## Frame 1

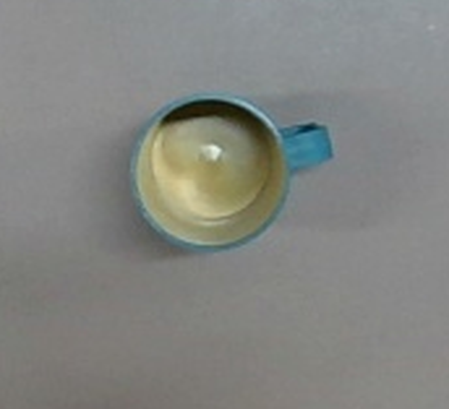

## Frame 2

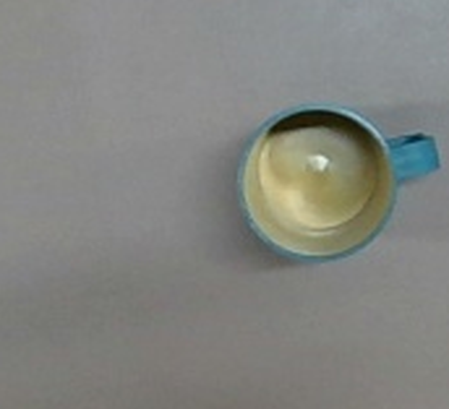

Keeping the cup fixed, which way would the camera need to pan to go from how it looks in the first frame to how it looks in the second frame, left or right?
left
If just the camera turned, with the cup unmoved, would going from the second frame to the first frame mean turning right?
yes
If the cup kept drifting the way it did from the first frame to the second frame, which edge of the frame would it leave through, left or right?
right
